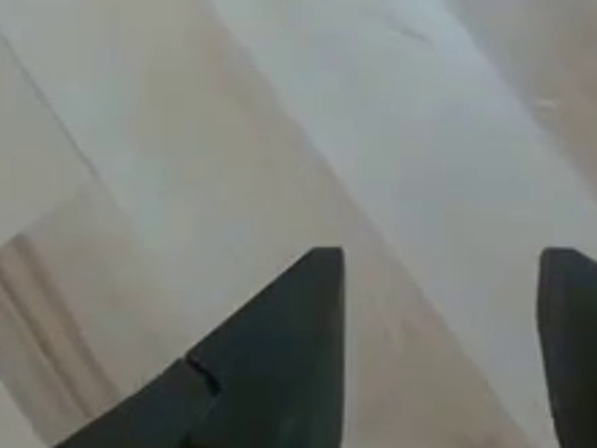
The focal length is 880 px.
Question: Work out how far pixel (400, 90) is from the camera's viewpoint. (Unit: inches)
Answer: Close to 7.9 inches.

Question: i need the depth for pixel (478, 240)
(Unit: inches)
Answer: Pixel (478, 240) sits about 7.8 inches away.

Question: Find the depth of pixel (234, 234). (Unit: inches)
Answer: About 8.0 inches from the camera.

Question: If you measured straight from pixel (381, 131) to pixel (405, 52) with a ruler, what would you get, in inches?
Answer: Around 0.8 inches, point to point.

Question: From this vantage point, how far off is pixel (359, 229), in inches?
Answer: Roughly 7.9 inches from the viewpoint.

